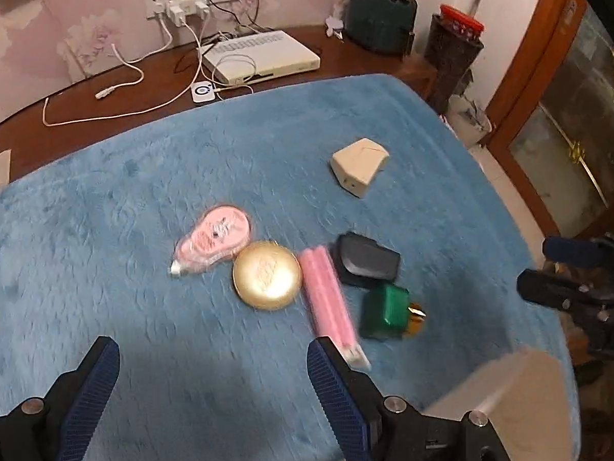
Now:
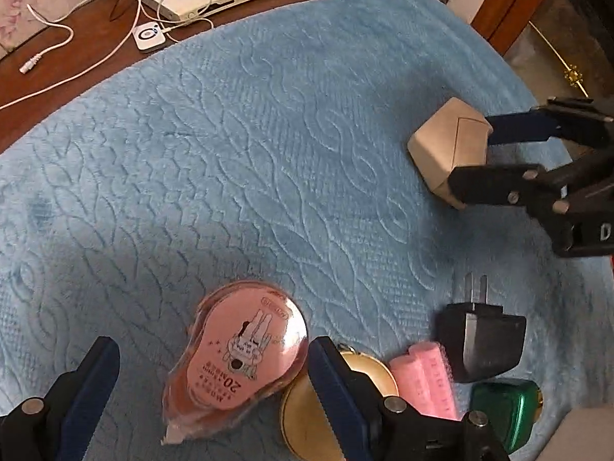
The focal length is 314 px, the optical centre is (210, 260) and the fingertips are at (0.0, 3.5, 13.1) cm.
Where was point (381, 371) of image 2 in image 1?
[294, 261]
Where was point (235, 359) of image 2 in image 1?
[215, 232]
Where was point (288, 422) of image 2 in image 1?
[236, 269]
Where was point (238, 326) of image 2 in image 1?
[220, 218]
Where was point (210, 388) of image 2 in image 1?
[201, 243]
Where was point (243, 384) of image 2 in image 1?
[216, 244]
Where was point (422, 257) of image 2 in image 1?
[326, 215]
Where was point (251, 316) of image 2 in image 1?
[226, 216]
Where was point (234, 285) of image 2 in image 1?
[222, 208]
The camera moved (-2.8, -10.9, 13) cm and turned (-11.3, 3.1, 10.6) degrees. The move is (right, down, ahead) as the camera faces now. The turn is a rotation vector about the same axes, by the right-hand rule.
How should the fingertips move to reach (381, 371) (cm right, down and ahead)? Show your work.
In image 1: (294, 261)
Lens distortion: too large to triangulate
Depth by eye ≈ 11.2 cm
Right of the camera ≈ 7.2 cm
Down from the camera ≈ 4.7 cm
Offset = (right, down, depth) − fingertips = (7.2, 4.7, 11.2) − (0.0, 3.5, 13.1) = (7.2, 1.2, -1.9) cm
Would closing now pinch that exact spot? no
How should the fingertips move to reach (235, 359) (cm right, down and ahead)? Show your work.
In image 1: (215, 232)
Lens distortion: small
With the camera's turn undone = (215, 232) rotated by (11.3, -3.1, -10.6) degrees = (187, 169)
Disparity in y = 169 − 359 = -190 px
Pixels from centre = 169 − 260 = -91 px
Depth = (focal length × move down − pixels from centre × move ahead) / disparity = (314 × (-10.9) − (-91) × 13) / (-190) = (-3422.6 − (-1183)) / (-190) = -2239.6 / (-190) = 11.8 cm
Right of the camera ≈ 1.0 cm
Down from the camera ≈ 3.9 cm
Offset = (right, down, depth) − fingertips = (1.0, 3.9, 11.8) − (0.0, 3.5, 13.1) = (1.0, 0.4, -1.3) cm
Would closing now pinch that exact spot? yes
